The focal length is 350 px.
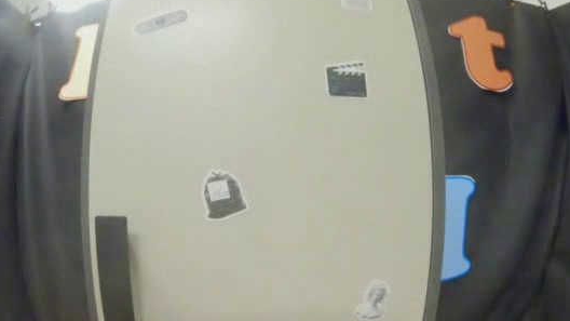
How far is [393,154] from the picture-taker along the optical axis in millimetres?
332

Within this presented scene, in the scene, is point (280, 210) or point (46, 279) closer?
point (280, 210)

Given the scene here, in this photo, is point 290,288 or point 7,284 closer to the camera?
point 290,288

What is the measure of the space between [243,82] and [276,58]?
0.043 meters

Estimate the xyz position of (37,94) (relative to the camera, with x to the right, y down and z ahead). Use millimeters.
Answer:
(-731, -251, 858)

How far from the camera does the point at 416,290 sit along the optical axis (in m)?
0.316

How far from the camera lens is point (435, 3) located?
0.884 m

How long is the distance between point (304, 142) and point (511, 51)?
3.010ft

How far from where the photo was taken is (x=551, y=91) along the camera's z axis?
2.711 ft

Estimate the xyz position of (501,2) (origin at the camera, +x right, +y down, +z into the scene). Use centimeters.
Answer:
(69.3, -59.9, 86.7)

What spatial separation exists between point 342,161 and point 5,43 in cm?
102.8

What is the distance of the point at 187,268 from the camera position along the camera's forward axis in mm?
289

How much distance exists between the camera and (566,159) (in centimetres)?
82.4

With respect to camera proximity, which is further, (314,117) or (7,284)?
(7,284)

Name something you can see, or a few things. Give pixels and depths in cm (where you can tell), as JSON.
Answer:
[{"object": "shoe cabinet", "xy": [260, 226], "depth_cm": 30.5}, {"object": "dark upright handle", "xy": [113, 273]}]

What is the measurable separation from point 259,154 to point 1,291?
0.902 meters

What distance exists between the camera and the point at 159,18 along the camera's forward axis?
12.47 inches

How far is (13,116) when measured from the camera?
0.804 metres
